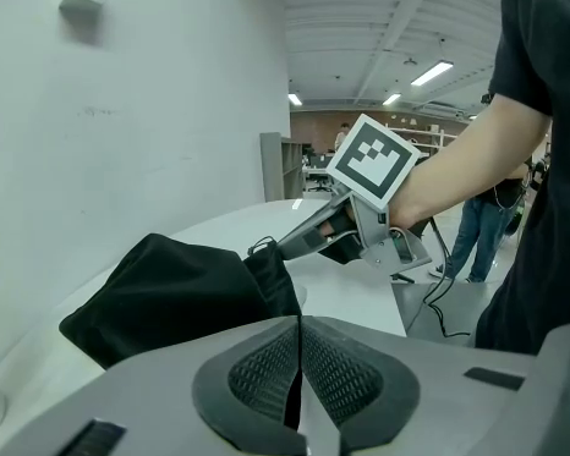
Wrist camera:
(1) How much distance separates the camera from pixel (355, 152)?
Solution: approximately 15.6 centimetres
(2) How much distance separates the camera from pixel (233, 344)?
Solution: approximately 7.3 centimetres
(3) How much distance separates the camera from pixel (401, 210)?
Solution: approximately 17.7 centimetres
